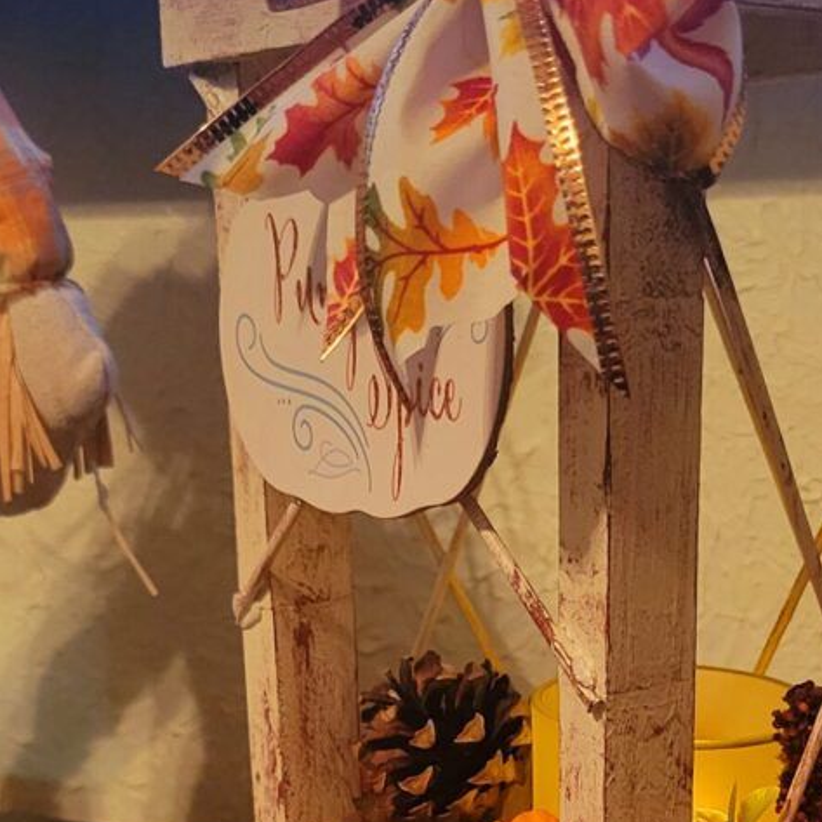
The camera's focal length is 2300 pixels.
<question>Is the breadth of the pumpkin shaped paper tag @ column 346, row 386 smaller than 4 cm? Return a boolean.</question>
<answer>false</answer>
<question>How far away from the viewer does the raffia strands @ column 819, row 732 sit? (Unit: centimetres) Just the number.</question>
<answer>49.1</answer>
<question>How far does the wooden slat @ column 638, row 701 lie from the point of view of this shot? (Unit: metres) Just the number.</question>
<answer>0.463</answer>
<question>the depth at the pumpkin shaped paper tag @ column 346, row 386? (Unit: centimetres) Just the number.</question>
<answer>49.9</answer>
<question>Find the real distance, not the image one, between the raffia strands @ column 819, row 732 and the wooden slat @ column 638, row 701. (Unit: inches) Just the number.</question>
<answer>2.0</answer>
